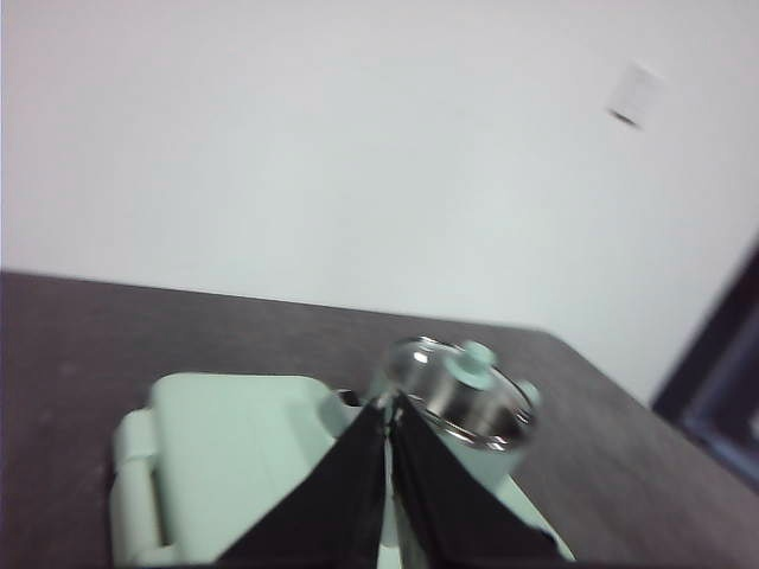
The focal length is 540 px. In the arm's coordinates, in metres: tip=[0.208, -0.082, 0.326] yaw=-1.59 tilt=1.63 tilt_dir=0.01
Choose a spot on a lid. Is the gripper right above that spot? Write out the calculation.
Lid: pixel (463, 381)
Where the gripper would land: below the image
Gap right in the image ≈ 0.116 m
Gap up in the image ≈ 0.337 m
Image right, in the arm's axes = (cos(yaw), sin(yaw)) = (cos(-1.59), sin(-1.59)) = (-0.019, -1.000)
Image up, in the arm's axes = (-sin(yaw), cos(yaw)) = (1.000, -0.019)
Move = gap right × image right + gap up × image up = 0.116 × (-0.019, -1.000) + 0.337 × (1.000, -0.019) = (0.335, -0.122) m
Target = tip + move = (0.208, -0.082) + (0.335, -0.122) = (0.543, -0.204) m
Distance to move = √(0.335² + (-0.122)²) = 0.357 m
Lined up (within 0.02 m)? 0.357 ≥ 0.02, so no
